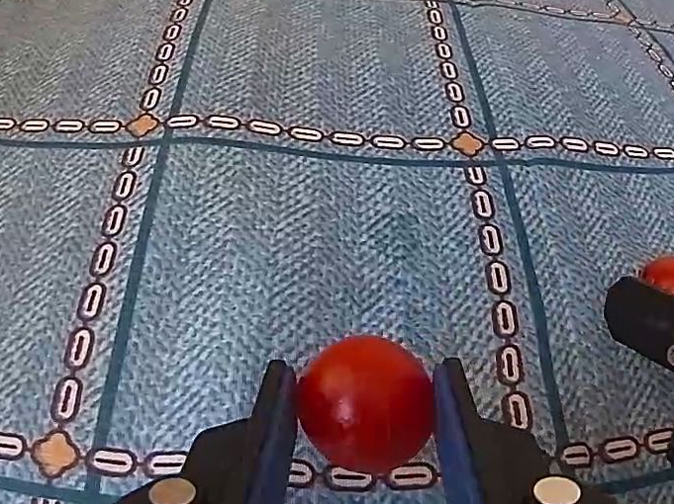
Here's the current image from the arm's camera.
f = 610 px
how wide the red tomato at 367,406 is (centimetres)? About 2.8 centimetres
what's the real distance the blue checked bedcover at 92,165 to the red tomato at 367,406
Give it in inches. About 5.8 inches
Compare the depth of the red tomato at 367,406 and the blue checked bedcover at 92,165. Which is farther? The blue checked bedcover
